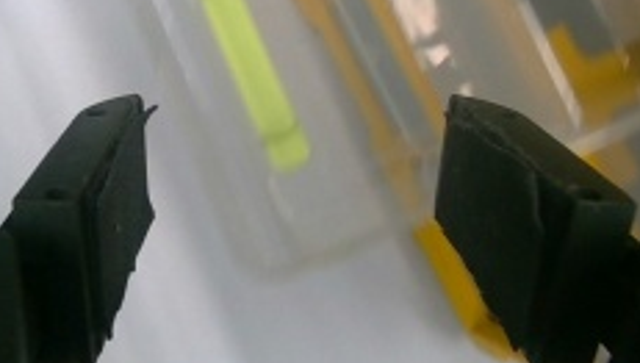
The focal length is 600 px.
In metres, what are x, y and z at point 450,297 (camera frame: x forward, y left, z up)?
(0.433, -0.087, -0.078)

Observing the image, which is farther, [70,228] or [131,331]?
[131,331]

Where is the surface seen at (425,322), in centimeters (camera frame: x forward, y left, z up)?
(43.4, -7.0, -9.6)

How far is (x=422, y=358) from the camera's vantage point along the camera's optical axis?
43.4 cm

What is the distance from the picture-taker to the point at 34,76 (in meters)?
0.389

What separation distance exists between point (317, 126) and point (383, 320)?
140mm

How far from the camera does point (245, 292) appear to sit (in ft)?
1.359

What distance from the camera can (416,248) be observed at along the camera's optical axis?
434 mm

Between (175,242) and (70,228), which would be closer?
(70,228)

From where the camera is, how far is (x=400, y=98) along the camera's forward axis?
363 mm

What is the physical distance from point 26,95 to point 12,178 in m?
0.057

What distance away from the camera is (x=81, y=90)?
39.6 cm

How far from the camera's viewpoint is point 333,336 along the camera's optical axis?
0.424m

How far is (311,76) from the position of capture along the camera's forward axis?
0.422 m

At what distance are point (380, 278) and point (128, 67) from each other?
22.7 centimetres

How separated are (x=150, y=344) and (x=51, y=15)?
0.236 meters

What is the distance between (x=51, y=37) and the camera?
391 mm

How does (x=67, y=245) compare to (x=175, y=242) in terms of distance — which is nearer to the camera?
(x=67, y=245)

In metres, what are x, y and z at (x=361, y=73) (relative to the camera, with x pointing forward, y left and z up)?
(0.406, -0.027, 0.073)

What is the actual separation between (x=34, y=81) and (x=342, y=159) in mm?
219

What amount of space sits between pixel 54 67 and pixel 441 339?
0.325 m
